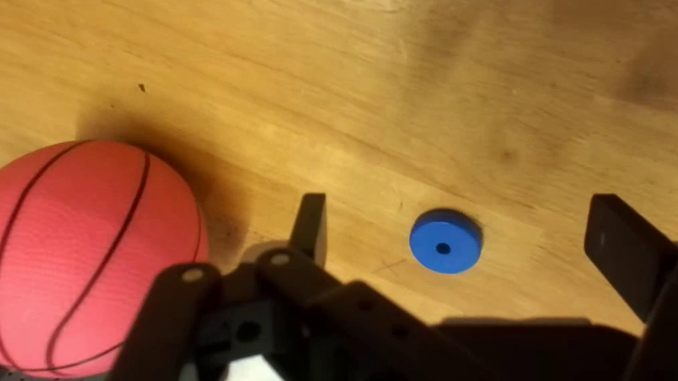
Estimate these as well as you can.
Can you tell how far the blue disc at [458, 244] is from the camera? Tell me briefly. Answer: 0.260m.
How much is the width of the blue disc at [458, 244]? Tell me briefly. Answer: Around 0.038m, I'd say.
